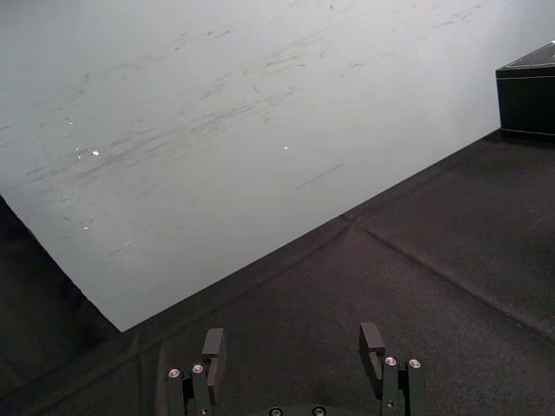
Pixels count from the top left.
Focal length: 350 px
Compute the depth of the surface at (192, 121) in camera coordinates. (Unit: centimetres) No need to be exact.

62

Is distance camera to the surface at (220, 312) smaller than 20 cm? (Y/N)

N.

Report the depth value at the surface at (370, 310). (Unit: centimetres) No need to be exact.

37

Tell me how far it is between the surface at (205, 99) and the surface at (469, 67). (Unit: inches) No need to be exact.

21

